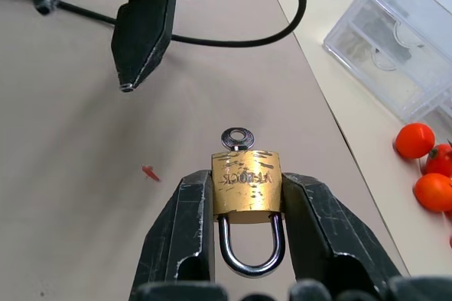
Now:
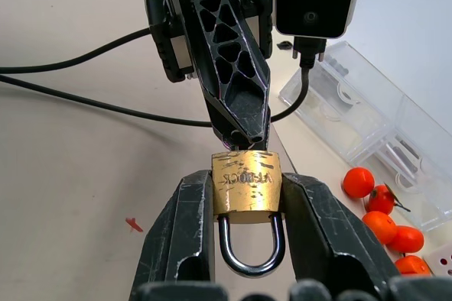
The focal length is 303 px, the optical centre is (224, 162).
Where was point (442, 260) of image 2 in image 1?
out of view
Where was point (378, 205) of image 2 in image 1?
[439, 166]
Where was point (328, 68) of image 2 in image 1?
[384, 5]
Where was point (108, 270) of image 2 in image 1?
[121, 220]
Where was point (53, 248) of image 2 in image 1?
[64, 194]
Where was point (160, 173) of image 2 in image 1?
[182, 122]
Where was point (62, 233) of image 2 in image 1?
[73, 179]
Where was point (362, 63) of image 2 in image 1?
[428, 3]
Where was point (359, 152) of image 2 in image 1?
[418, 107]
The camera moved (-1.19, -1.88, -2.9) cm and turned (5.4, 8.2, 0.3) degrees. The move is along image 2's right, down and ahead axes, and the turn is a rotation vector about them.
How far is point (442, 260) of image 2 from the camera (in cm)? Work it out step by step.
Match in image 1: out of view, so can't triangulate
Depth by eye ≈ 38.4 cm
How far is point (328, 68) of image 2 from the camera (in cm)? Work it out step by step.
Match in image 1: (384, 5)
Lens distortion: small
Without the rotation = (384, 5) rotated by (-5.4, -8.2, -0.3) degrees = (326, 47)
Shift in y = 47 − 68 = -21 px
Pixels from centre = 47 − 162 = -115 px
Depth = (focal length × move down − pixels from centre × move ahead) ÷ shift = (303 × (-1.88) − (-115) × (-2.9)) ÷ (-21) = (-569.64 − 333.5) ÷ (-21) = -903.14 ÷ (-21) = 43.0 cm
